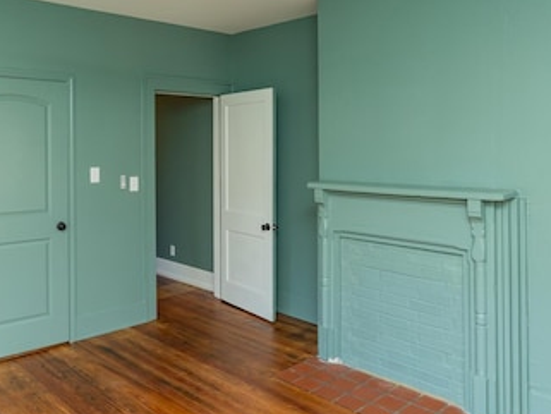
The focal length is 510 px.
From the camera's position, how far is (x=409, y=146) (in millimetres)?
3499

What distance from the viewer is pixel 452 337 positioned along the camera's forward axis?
11.0 ft

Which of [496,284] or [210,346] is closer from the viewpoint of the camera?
[496,284]

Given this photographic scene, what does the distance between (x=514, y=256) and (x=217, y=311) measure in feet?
9.08

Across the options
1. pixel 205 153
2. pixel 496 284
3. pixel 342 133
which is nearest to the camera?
pixel 496 284

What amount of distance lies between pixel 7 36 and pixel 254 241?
8.88ft

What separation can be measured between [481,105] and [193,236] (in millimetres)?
3577

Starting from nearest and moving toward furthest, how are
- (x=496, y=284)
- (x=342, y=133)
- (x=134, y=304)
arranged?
1. (x=496, y=284)
2. (x=342, y=133)
3. (x=134, y=304)

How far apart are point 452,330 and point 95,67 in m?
3.26

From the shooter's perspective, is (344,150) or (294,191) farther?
(294,191)

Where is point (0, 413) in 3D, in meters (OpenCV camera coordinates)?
(-1.64, 1.21, 3.02)

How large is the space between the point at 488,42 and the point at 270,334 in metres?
2.78

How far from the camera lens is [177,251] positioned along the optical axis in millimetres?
6101

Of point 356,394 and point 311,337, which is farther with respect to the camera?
point 311,337

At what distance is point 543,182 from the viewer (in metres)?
3.02

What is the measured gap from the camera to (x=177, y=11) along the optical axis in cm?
411

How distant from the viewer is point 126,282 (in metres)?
4.47

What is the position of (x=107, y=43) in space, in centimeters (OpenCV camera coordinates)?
(-144, -139, 409)

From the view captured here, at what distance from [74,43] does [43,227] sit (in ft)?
4.94

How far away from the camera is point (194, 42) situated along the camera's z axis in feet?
15.6

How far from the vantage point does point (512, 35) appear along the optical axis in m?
3.02

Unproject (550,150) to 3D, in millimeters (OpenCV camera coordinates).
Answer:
(1484, -329, 2975)

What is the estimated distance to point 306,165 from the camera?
4.66 meters
